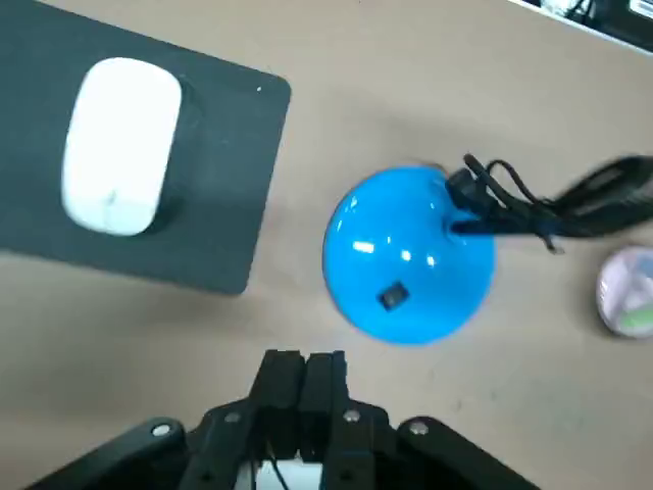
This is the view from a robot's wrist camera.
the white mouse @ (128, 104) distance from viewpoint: 24 centimeters
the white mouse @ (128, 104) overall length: 11 centimeters
